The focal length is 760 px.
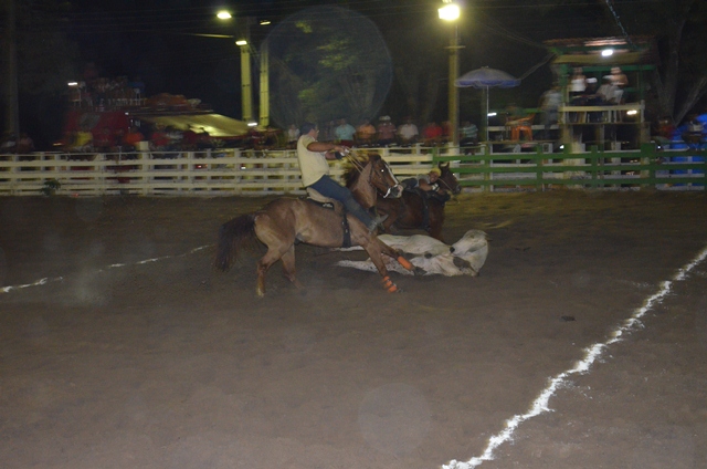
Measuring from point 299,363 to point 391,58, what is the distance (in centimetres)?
2635

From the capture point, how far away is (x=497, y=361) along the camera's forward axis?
6055mm

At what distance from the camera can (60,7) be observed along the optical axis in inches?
1218

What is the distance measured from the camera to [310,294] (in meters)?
8.62

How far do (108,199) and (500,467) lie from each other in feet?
61.5

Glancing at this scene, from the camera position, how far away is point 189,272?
10180 millimetres

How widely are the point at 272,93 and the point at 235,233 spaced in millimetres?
24722

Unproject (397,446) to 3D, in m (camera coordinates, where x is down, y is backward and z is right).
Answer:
(1.28, -4.61, 0.26)

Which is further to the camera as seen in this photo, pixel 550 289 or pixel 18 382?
pixel 550 289

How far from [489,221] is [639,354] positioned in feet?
26.5

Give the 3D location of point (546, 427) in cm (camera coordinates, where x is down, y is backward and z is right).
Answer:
(121, -480, 121)

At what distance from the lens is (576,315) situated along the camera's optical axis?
732cm

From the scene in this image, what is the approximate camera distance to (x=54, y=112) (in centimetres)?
3578

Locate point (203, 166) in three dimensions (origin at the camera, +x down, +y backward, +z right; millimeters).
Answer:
(-2045, -22969, -4506)

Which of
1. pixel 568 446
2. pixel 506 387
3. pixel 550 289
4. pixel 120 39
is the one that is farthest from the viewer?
pixel 120 39

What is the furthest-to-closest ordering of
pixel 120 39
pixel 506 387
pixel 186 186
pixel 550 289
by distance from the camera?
pixel 120 39
pixel 186 186
pixel 550 289
pixel 506 387

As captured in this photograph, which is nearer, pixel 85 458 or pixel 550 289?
pixel 85 458

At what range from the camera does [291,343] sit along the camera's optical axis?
264 inches

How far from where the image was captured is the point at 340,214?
880 centimetres

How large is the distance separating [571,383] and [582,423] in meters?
0.71

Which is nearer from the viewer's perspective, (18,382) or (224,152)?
(18,382)

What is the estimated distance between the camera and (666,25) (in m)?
26.7

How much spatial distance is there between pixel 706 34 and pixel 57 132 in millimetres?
27643
